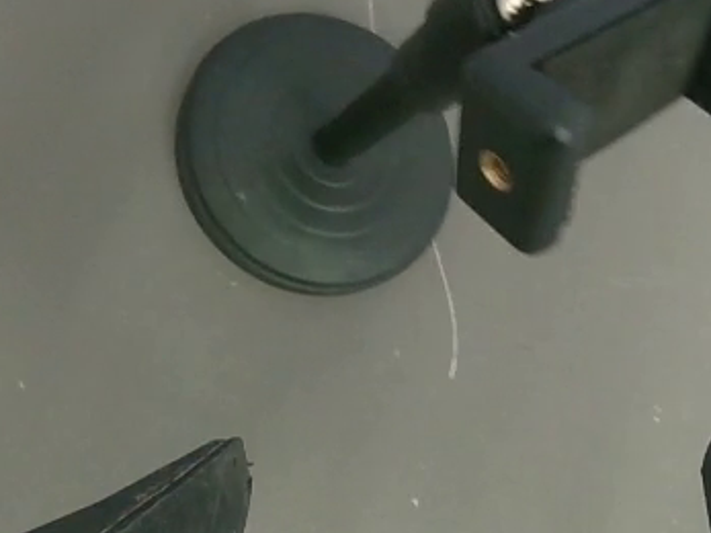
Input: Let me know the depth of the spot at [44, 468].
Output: About 292 millimeters from the camera.
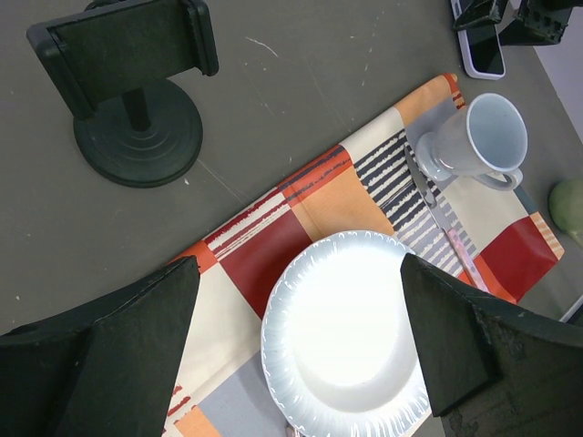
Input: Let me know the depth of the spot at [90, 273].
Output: About 309 millimeters from the camera.
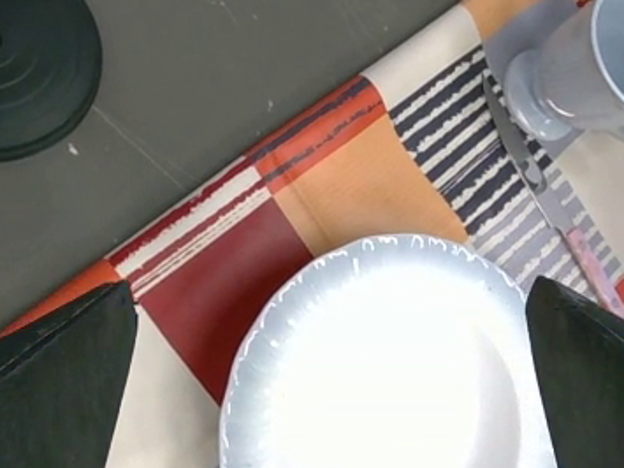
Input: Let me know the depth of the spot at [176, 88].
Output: About 380 millimeters from the camera.
